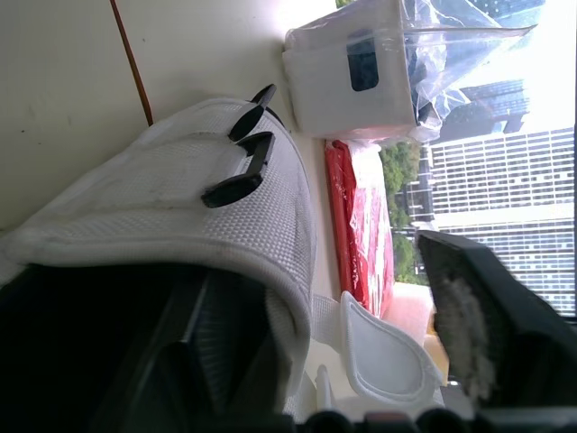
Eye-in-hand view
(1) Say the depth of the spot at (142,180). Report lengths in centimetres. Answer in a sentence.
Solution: In this image, the depth of the spot at (142,180) is roughly 9.0 centimetres.
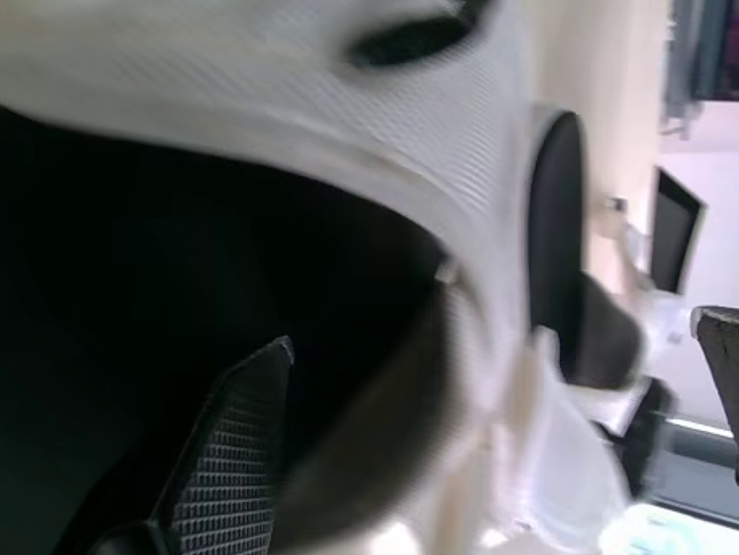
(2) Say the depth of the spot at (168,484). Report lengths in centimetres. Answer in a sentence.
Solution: In this image, the depth of the spot at (168,484) is roughly 6.4 centimetres.
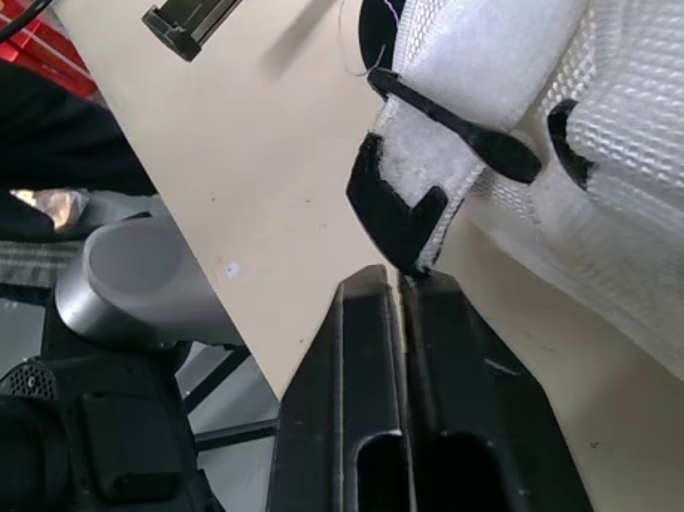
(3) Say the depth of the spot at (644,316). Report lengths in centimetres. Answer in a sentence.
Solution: In this image, the depth of the spot at (644,316) is roughly 8.4 centimetres.
